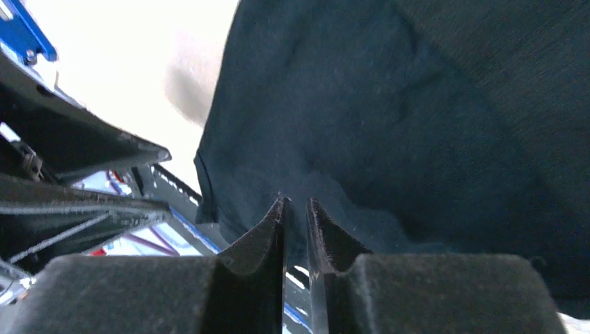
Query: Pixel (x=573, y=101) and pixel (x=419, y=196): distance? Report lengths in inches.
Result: approximately 2.4 in
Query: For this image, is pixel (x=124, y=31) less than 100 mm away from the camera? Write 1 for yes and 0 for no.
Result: 0
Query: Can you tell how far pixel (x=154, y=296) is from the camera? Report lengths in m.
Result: approximately 0.032 m
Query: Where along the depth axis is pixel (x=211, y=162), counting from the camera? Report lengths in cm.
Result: approximately 21.4 cm
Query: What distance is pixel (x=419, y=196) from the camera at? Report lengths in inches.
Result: approximately 5.1 in
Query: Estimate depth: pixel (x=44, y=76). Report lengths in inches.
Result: approximately 16.6 in
